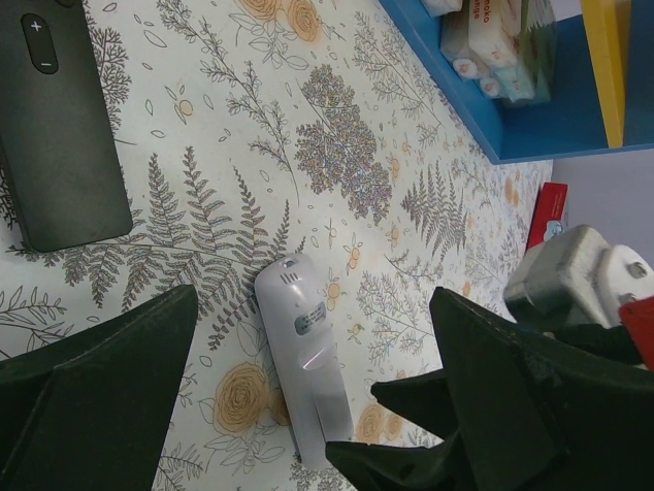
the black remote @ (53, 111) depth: 143 mm
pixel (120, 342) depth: 93 mm
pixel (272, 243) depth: 244 mm
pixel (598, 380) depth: 67 mm
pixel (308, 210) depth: 268 mm
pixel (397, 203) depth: 357 mm
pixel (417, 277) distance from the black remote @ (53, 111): 318 mm
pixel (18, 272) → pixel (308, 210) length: 163 mm
